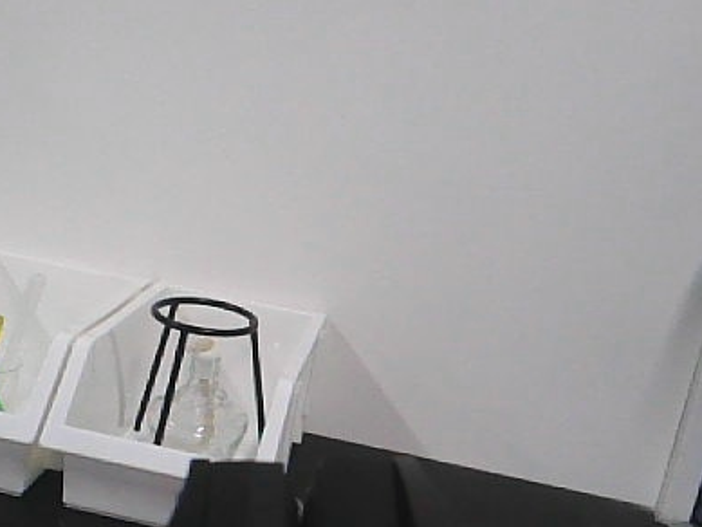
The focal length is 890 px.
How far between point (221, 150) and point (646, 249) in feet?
1.189

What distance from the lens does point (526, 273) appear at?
2.491 ft

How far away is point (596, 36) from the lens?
71.9cm

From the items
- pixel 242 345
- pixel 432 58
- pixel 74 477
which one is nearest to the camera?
pixel 74 477

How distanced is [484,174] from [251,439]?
288mm

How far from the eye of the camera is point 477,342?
2.541 feet

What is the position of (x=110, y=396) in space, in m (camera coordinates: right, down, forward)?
(-0.182, 0.100, 0.663)

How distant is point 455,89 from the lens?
735 millimetres

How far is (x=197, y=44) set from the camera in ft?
2.441

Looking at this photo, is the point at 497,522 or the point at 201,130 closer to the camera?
the point at 497,522

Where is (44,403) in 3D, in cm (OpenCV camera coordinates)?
(-20.4, 9.3, 58.2)

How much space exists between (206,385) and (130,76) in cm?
27.8

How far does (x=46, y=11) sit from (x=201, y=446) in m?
0.390

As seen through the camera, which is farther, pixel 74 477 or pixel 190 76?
pixel 190 76

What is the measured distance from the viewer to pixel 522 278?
0.761 meters

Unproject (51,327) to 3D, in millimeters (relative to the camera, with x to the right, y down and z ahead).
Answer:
(-270, 58, 790)

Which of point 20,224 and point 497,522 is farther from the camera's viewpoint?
point 20,224

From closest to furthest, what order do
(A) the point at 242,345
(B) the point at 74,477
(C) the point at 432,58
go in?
(B) the point at 74,477, (A) the point at 242,345, (C) the point at 432,58

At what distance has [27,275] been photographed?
787mm

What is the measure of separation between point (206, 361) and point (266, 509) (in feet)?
1.879

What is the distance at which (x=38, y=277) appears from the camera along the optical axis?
78.6 centimetres

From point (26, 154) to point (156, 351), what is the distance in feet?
0.716

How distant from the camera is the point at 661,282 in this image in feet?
2.467
